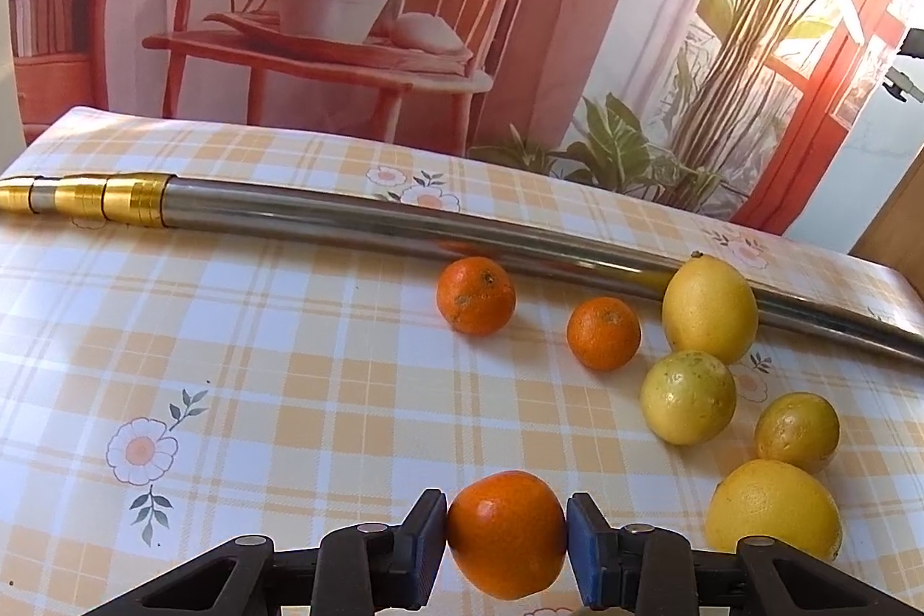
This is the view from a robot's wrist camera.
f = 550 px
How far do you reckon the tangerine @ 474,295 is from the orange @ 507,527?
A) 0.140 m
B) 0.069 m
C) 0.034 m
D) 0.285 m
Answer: A
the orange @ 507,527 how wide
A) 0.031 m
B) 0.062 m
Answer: A
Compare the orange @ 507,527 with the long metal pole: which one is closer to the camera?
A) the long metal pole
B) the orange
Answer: B
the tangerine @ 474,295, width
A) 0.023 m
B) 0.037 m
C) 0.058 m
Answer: B
